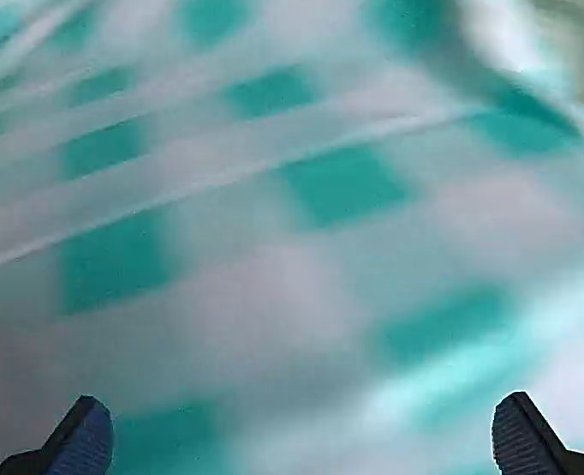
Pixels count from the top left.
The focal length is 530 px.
Q: Is the spot at pixel (58, 249) nearer to the point the photo was taken from than the spot at pixel (406, 399)?
[A] Yes
[B] No
A: [B]
Q: How much more depth does the spot at pixel (38, 257) have than the spot at pixel (485, 274)?
[A] 1.2cm
[B] 4.4cm
[C] 0.6cm
[D] 2.3cm
A: [B]
Q: What's the z-distance of the spot at pixel (248, 351) from the camera?
[A] 9.3cm
[B] 18.3cm
A: [B]
Q: Which is the more distant of the spot at pixel (508, 434) and the spot at pixel (467, 51)?
[A] the spot at pixel (508, 434)
[B] the spot at pixel (467, 51)
A: [B]
